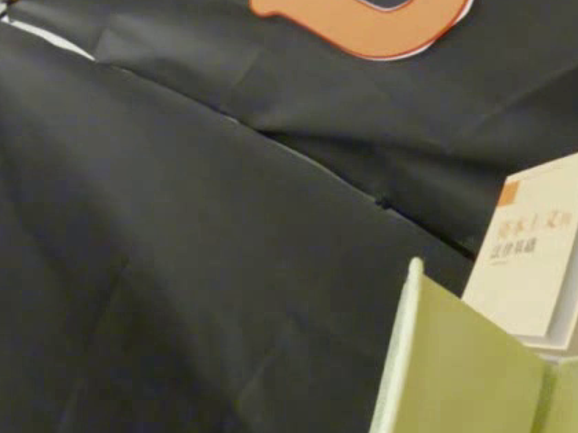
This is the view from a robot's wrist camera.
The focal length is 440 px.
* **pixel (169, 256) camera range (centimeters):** 81
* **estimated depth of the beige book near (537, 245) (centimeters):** 45
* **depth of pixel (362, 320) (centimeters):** 84
